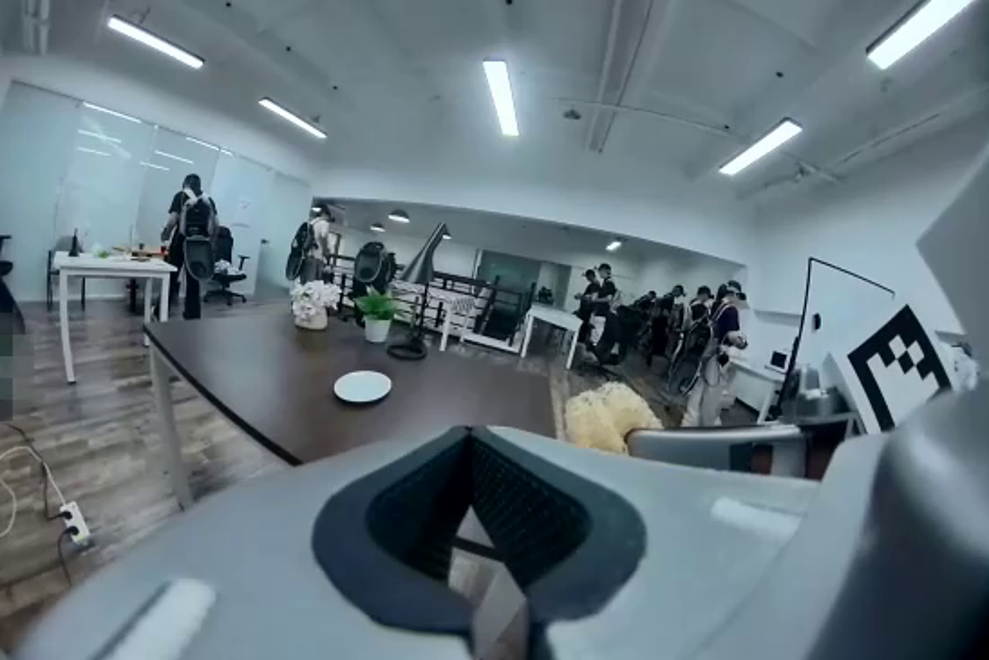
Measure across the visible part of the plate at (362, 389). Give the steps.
True span ≈ 13.8 cm
Edge pixels: (333, 388), (391, 388)
Span in pixels = 391 - 333 = 58 px
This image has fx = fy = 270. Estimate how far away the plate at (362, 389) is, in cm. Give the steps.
Distance from the camera = focal length × true span / span in pixels = 270 × 13.8 / 58 = 64.2 cm
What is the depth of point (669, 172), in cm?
328.6
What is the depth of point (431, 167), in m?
4.28
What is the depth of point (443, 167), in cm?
422.5
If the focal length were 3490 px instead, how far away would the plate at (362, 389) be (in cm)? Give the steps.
Distance from the camera = focal length × true span / span in pixels = 3490 × 13.8 / 58 = 830.4 cm
